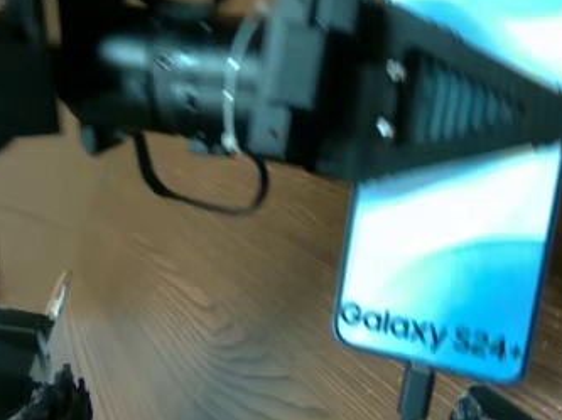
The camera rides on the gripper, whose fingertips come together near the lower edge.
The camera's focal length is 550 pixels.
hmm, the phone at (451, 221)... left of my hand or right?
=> Right
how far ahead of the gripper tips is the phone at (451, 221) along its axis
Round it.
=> ~5 inches
